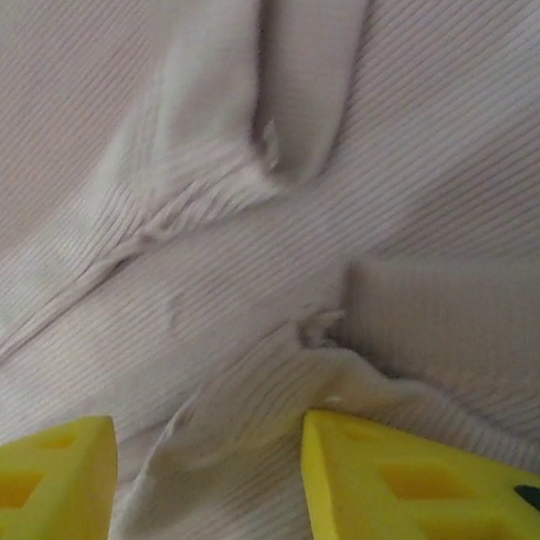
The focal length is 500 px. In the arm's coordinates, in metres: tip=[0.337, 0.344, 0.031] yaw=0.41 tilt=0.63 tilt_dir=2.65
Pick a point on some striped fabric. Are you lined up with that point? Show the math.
Striped fabric: at (18, 266)
Going straight down, the gripper lands at: (211, 435)
Error right in the picture ≈ -0.056 m
Error up in the picture ≈ 0.033 m
Picture right, in the arm's axes = (cos(yaw), sin(yaw)) = (cos(0.41), sin(0.41)) = (0.917, 0.399)
Picture up, in the arm's axes = (-sin(yaw), cos(yaw)) = (-0.399, 0.917)
Move = error right · picture right + error up · picture up = -0.056 · (0.917, 0.399) + 0.033 · (-0.399, 0.917) = (-0.065, 0.008) m
Target = tip + move = (0.337, 0.344) + (-0.065, 0.008) = (0.272, 0.352) m
Distance to move = √((-0.065)² + 0.008²) = 0.065 m
Lined up (within 0.02 m)? 0.065 ≥ 0.02, so no
